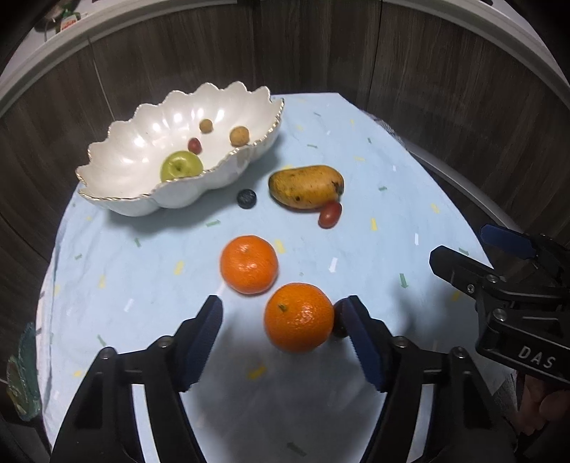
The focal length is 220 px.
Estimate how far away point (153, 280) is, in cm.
17.6
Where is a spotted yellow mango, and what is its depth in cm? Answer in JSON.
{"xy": [306, 185], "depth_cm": 19.5}
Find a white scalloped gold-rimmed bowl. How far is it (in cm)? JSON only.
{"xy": [118, 199], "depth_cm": 14.3}
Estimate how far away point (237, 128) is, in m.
0.257
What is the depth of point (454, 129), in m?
0.285
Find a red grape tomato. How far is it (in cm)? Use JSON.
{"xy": [329, 213], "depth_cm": 19.9}
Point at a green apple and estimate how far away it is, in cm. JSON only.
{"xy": [180, 166], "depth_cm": 19.4}
